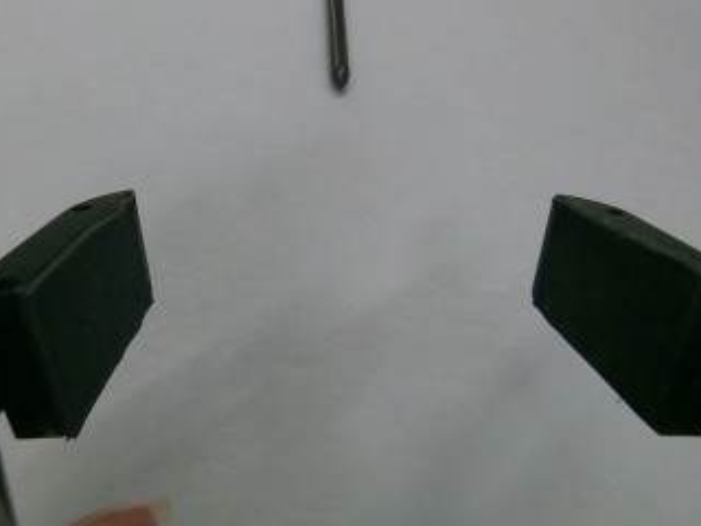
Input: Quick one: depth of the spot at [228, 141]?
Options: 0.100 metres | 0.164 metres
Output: 0.164 metres
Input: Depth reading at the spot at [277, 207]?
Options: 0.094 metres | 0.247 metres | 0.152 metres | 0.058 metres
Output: 0.152 metres
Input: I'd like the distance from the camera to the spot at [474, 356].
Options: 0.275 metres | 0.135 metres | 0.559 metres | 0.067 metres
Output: 0.135 metres
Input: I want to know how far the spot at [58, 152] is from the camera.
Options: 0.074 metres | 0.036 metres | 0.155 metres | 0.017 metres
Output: 0.155 metres
